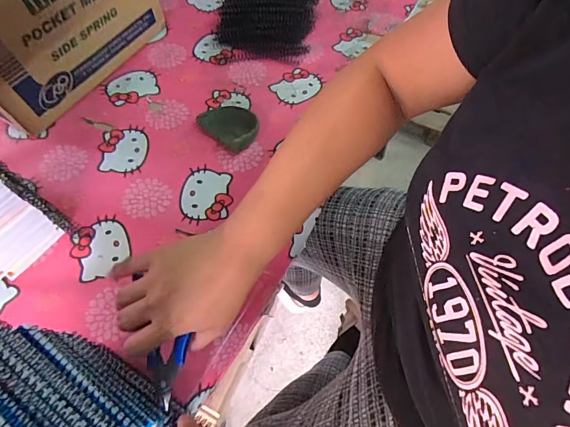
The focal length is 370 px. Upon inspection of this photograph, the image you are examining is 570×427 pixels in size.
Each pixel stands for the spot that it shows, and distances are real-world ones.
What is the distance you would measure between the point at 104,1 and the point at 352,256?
53.2cm

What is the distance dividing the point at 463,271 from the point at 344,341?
667 mm

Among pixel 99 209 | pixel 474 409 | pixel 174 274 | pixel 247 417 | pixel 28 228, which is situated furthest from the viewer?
pixel 247 417

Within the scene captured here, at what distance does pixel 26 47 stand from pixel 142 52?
17.9cm

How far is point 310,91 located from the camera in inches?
24.31

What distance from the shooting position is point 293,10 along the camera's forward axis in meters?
0.640

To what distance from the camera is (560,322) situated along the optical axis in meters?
0.181

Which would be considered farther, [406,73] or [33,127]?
[33,127]

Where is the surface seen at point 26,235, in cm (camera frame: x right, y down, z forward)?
(-30.4, 2.3, 48.2)

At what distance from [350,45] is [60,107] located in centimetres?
48.9

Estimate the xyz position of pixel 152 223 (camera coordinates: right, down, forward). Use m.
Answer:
(-0.177, 0.011, 0.527)

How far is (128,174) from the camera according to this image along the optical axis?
56.3cm

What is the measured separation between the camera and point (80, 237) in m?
0.525

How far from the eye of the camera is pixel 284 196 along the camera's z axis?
0.334 meters

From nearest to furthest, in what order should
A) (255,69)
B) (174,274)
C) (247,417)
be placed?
(174,274)
(255,69)
(247,417)

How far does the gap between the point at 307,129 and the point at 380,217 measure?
0.825 ft

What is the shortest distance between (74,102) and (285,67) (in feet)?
1.119

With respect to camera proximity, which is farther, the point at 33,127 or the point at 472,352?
the point at 33,127

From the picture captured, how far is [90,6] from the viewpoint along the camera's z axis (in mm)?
551

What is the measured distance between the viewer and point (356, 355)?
497mm

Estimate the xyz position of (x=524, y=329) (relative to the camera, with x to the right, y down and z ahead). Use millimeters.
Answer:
(129, 62, 193)

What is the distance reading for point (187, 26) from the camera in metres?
0.689

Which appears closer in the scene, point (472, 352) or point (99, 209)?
point (472, 352)
